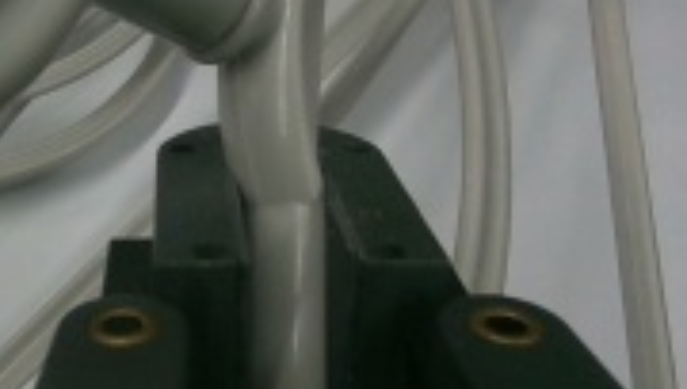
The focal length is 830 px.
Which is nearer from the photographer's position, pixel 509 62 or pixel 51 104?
pixel 51 104

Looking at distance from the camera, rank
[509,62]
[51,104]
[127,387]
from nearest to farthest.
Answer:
[127,387] < [51,104] < [509,62]

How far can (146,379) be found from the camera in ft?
0.203

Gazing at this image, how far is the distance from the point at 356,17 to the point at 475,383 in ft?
0.724

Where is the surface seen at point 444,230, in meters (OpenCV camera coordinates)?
(0.029, 0.011, 0.260)

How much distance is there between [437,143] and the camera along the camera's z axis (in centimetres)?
27.7

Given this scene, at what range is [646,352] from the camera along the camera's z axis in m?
0.239

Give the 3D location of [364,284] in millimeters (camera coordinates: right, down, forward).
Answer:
(2, 8, 78)

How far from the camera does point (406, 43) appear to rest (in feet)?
0.979

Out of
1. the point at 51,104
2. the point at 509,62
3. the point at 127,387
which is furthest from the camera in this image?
the point at 509,62

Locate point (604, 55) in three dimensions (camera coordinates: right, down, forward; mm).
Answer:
(87, -48, 298)

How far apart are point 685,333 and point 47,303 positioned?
0.588 feet

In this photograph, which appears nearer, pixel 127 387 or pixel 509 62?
pixel 127 387

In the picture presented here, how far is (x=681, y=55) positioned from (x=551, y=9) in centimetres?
4.7

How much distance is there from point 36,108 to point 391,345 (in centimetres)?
20.9

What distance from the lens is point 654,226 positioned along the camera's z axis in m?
0.270

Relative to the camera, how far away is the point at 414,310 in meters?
0.079

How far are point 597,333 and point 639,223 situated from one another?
3.5cm

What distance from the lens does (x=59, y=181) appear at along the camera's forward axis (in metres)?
0.243

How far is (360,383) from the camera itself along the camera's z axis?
3.11 inches

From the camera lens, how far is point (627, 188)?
26.6 cm
